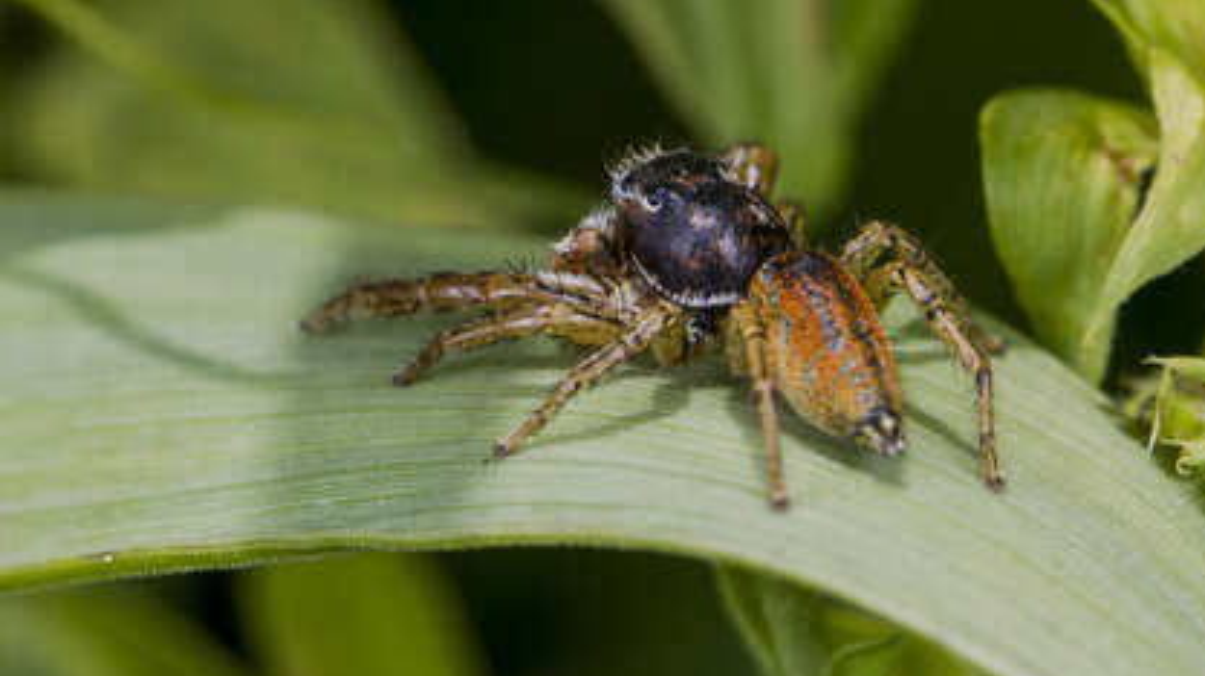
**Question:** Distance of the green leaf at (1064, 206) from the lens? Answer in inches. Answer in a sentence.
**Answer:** The image puts the green leaf at (1064, 206) at a depth of 1.6 inches.

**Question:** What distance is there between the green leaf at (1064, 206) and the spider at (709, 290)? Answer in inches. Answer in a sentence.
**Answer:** The estimated distance from the spider at (709, 290) to the green leaf at (1064, 206) is 0.4 inches.

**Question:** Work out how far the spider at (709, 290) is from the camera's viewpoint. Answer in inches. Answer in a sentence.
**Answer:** From the lens, the spider at (709, 290) is about 1.9 inches away.

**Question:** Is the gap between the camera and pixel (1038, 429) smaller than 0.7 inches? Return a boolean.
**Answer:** False

